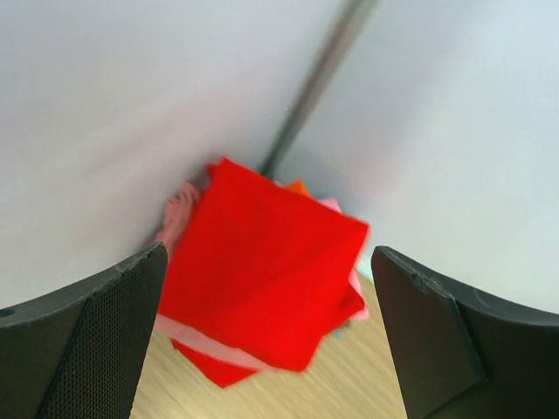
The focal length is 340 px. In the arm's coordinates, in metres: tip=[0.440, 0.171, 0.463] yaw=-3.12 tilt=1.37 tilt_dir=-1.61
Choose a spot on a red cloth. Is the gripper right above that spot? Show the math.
Red cloth: pixel (253, 244)
Going straight down, the gripper lands at: (194, 346)
Gap right in the image ≈ 0.053 m
Gap up in the image ≈ 0.111 m
Image right, in the arm's axes = (cos(yaw), sin(yaw)) = (cos(-3.12), sin(-3.12)) = (-1.000, -0.022)
Image up, in the arm's axes = (-sin(yaw), cos(yaw)) = (0.022, -1.000)
Move = gap right × image right + gap up × image up = 0.053 × (-1.000, -0.022) + 0.111 × (0.022, -1.000) = (-0.051, -0.112) m
Goal = tip + move = (0.440, 0.171) + (-0.051, -0.112) = (0.389, 0.059) m
Length of the move = √((-0.051)² + (-0.112)²) = 0.123 m
Lined up (within 0.02 m)? 0.123 ≥ 0.02, so no
